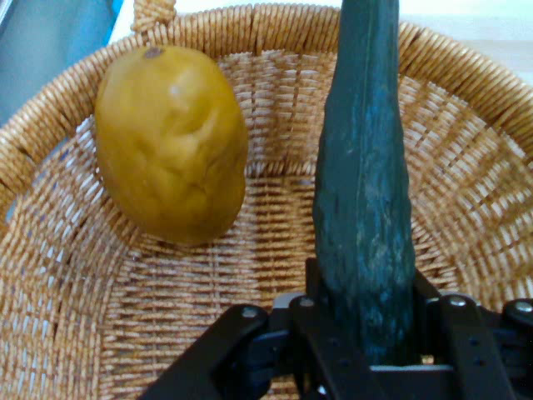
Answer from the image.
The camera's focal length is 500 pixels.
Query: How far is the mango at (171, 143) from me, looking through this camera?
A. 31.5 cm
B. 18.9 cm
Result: B. 18.9 cm
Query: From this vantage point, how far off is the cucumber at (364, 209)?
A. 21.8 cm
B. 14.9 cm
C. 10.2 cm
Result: B. 14.9 cm
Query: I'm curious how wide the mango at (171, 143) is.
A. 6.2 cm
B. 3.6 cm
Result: A. 6.2 cm
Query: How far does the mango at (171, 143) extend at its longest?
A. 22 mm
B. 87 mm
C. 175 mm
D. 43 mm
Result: B. 87 mm
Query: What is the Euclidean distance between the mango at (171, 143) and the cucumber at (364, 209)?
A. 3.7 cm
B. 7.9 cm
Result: B. 7.9 cm
